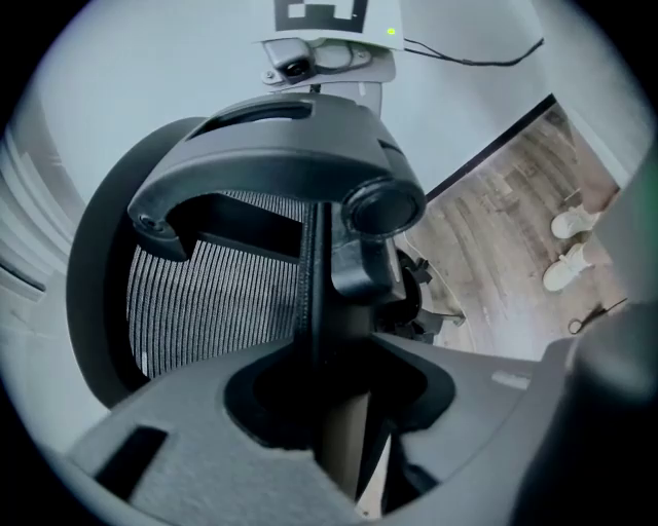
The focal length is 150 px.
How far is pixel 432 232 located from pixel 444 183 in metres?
0.306

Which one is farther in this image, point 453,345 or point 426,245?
point 426,245

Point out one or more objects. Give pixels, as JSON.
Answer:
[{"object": "backrest", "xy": [205, 309]}]

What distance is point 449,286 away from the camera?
697 millimetres

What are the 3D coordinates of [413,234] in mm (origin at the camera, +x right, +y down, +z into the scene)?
(549, -182, 950)

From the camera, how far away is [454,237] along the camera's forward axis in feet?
2.316

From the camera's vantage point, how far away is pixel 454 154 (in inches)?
23.13

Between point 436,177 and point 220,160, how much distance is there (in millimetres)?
1019

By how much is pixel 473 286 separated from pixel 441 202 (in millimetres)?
517

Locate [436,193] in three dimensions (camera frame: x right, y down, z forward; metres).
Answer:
(0.644, -0.420, 0.797)

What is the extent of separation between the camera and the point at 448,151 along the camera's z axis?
0.579 m

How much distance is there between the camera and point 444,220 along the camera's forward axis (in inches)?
30.21

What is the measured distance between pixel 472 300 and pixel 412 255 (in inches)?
17.70

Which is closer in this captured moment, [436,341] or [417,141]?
[417,141]

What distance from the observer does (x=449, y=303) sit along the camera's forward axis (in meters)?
0.679

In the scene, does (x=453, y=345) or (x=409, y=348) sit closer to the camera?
(x=409, y=348)

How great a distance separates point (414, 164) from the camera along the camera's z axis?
0.652 metres

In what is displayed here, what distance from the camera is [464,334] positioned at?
1.891 ft
